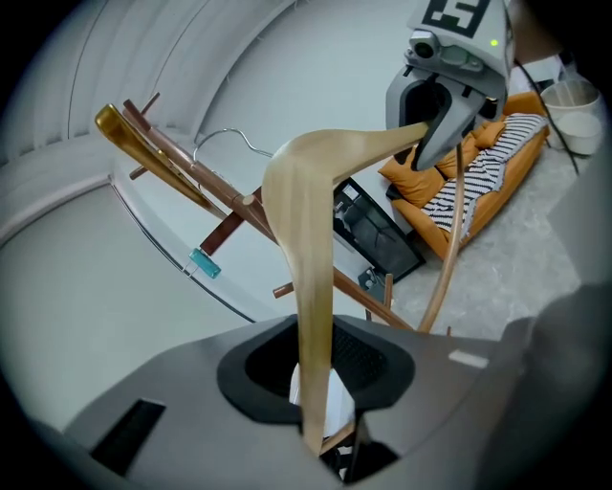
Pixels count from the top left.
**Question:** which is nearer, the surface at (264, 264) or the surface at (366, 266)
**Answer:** Should be the surface at (264, 264).

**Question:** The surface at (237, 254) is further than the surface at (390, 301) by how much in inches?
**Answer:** Roughly 18.1 inches.

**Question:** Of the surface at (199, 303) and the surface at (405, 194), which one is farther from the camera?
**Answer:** The surface at (405, 194) is the farther one.

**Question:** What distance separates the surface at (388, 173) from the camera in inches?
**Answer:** The surface at (388, 173) sits about 41.7 inches away.

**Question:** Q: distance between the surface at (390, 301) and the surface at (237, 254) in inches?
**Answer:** Just about 30.5 inches.

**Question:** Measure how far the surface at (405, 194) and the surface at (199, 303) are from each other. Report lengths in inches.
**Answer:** About 67.5 inches apart.

